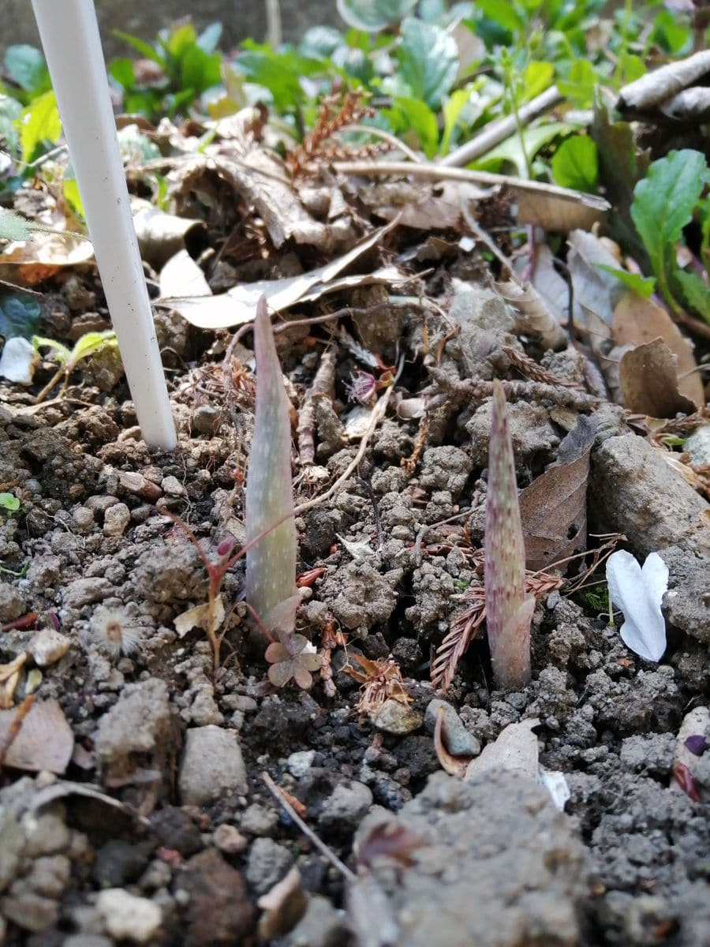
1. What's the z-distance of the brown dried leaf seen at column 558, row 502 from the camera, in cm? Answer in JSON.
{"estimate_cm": 33.1}
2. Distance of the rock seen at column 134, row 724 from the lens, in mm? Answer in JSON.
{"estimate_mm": 257}
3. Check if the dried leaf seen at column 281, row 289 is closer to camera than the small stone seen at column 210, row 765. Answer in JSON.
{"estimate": false}
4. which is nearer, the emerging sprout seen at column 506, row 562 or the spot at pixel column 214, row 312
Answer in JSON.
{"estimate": "emerging sprout seen at column 506, row 562"}
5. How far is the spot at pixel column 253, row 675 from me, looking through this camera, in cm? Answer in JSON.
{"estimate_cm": 29.6}
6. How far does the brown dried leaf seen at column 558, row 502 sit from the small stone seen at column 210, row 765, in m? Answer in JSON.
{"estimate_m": 0.124}
